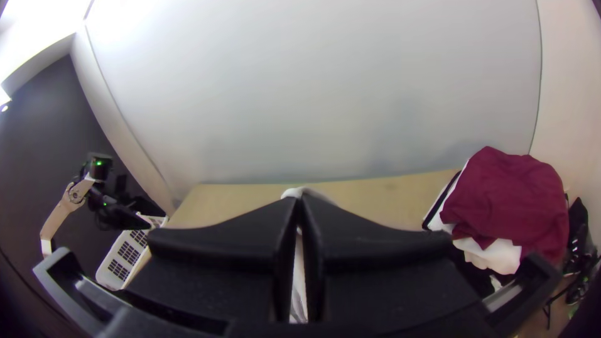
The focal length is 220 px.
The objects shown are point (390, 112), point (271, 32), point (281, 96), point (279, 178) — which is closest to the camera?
point (271, 32)

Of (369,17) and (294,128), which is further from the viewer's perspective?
(294,128)

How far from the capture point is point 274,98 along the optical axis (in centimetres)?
62.2

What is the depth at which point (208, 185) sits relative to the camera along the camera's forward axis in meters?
0.977

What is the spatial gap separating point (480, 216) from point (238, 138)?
29.72 inches

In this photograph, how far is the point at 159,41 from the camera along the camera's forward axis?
57.3 cm

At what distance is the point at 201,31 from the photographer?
0.520 metres

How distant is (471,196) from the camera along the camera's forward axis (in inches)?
10.79

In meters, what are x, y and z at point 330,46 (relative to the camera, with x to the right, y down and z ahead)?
(0.075, -0.307, 0.477)

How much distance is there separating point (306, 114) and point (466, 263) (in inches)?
22.71

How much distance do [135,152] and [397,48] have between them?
1.544m

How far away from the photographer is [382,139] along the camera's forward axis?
2.013ft

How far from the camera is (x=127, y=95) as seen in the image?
81.6 centimetres

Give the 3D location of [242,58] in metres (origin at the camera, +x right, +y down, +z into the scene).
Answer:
(-0.171, -0.319, 0.556)

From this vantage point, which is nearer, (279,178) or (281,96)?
(281,96)

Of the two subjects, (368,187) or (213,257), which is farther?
(368,187)

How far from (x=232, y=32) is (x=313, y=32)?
0.240m

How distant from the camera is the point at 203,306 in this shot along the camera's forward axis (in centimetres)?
3.0

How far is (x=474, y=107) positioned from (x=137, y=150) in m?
1.707

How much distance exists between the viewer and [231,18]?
477 mm

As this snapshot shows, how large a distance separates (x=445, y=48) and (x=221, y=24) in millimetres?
623

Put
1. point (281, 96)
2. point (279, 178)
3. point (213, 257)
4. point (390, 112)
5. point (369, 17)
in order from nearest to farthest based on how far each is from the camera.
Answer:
point (213, 257)
point (369, 17)
point (390, 112)
point (281, 96)
point (279, 178)

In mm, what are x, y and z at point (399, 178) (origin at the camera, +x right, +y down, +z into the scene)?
(296, 35, 600)
